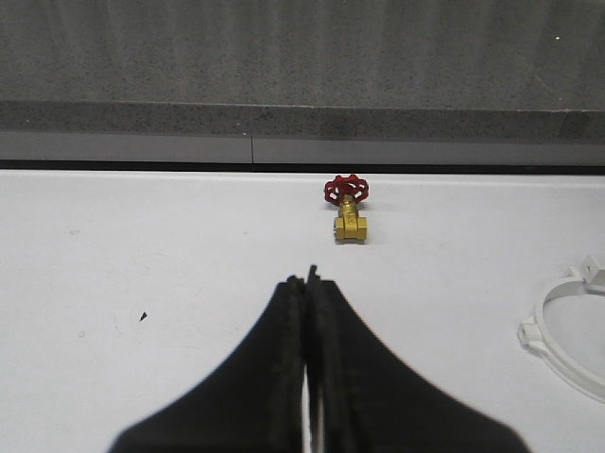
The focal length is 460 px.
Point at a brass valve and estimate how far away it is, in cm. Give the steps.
Pixel: (345, 192)
Opposite edges: (346, 177), (346, 238)
Size in the image = 238 - 177 = 61 px
Physical size ≈ 7.1 cm
Distance from the camera = focal length * physical size / size in the image = 460 * 7.1 / 61 = 53.5 cm
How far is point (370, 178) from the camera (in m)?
0.593
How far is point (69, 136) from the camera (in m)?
0.567
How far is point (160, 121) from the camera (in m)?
0.549
